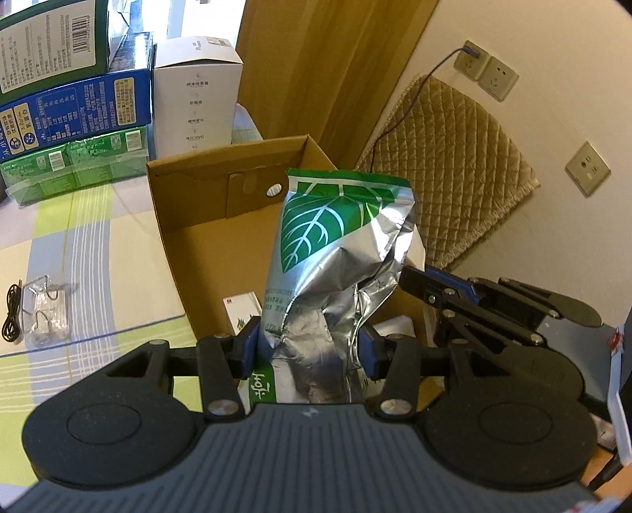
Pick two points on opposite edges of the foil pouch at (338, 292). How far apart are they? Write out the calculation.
Physical span ≈ 5.4 cm
Opposite edges: (267, 280), (383, 301)
Apparent span = √((383 − 267)² + (301 − 280)²) = 118 px
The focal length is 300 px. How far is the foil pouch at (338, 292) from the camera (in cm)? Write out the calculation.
Distance = focal length × physical span ÷ apparent span = 300 × 5.4 ÷ 118 = 13.7 cm
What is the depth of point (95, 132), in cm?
30.9
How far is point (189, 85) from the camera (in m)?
0.345
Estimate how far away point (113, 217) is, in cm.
36.3
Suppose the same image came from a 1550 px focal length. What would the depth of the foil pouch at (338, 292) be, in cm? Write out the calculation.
Distance = focal length × physical span ÷ apparent span = 1550 × 5.4 ÷ 118 = 70.9 cm
